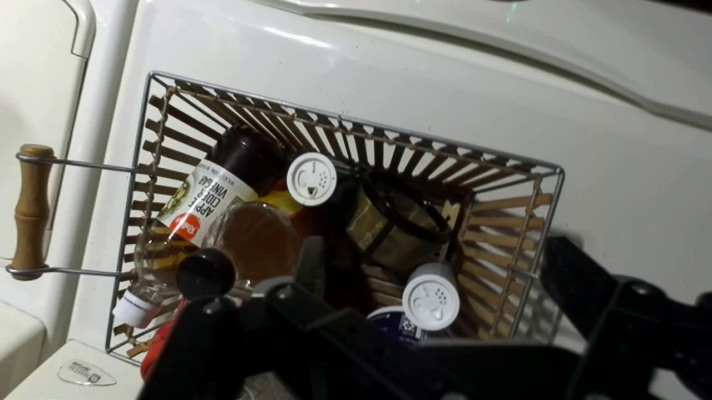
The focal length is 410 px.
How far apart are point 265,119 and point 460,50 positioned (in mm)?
201

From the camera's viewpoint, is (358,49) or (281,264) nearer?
(281,264)

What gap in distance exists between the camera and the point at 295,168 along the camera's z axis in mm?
318

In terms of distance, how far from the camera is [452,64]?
0.395 metres

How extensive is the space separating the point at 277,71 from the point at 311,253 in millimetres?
329

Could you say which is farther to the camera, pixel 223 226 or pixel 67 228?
pixel 67 228

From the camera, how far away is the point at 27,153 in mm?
302

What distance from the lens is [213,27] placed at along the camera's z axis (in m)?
0.432

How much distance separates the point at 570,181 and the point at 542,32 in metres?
0.148

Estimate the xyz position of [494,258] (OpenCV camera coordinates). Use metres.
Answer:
(0.109, 0.045, 0.330)

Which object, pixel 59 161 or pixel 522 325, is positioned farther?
pixel 522 325

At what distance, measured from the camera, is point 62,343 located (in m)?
0.490

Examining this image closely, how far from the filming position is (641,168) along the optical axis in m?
0.365

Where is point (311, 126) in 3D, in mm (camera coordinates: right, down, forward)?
(-40, -63, 340)

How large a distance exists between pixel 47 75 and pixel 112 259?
21.8 centimetres

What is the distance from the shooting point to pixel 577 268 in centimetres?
13.5

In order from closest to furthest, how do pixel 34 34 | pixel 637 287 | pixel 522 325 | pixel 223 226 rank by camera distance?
pixel 637 287, pixel 223 226, pixel 522 325, pixel 34 34

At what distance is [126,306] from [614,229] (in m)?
0.426

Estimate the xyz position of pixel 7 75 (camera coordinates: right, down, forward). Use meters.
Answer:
(-0.400, -0.145, 0.465)

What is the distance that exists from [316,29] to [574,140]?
10.74 inches

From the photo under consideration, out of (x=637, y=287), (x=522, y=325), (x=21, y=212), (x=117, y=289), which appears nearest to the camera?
(x=637, y=287)

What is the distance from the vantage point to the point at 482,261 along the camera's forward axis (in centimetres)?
37.7

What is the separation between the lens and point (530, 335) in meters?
0.398
